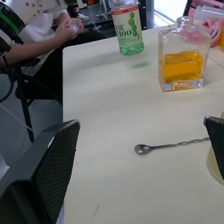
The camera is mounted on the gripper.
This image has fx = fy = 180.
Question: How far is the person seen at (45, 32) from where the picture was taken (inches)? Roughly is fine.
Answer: Around 37in.

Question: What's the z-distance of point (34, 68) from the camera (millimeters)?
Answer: Around 969mm.

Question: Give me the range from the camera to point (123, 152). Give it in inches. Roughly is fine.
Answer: Around 12in.

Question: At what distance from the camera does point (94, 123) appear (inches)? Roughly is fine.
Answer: Around 14in.

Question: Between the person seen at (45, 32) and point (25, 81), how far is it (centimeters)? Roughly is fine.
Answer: Around 29cm.

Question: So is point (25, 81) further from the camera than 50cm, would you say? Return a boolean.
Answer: True

